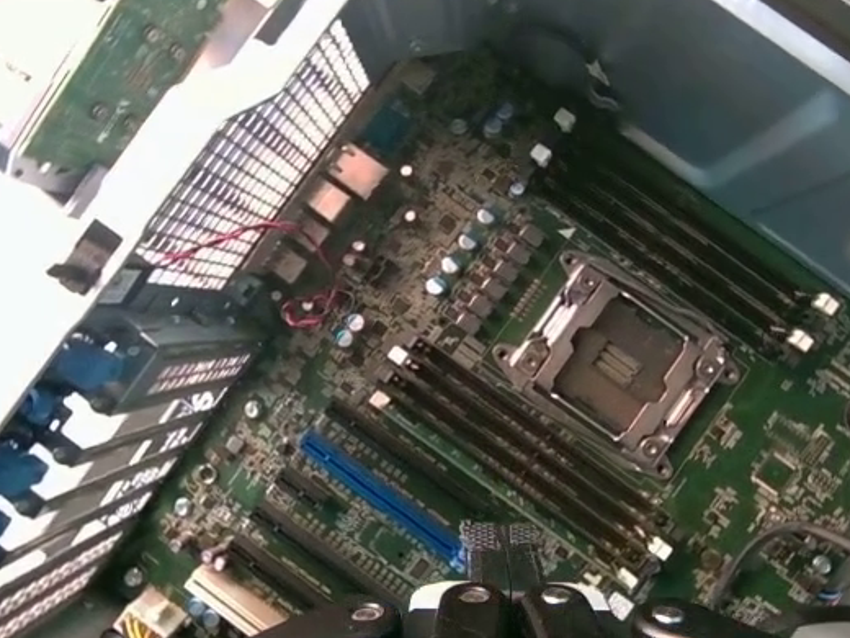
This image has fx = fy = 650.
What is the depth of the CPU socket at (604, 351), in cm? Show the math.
Actual size ≈ 8.4 cm
Endpoints: (547, 312), (693, 411)
Size in the image = √((693 - 547)² + (411 - 312)²) = 176 px
Depth = focal length × actual size / size in the image = 650 × 8.4 / 176 = 31.0 cm
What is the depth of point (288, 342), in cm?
31.8
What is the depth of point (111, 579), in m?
0.314
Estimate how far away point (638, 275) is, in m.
0.314
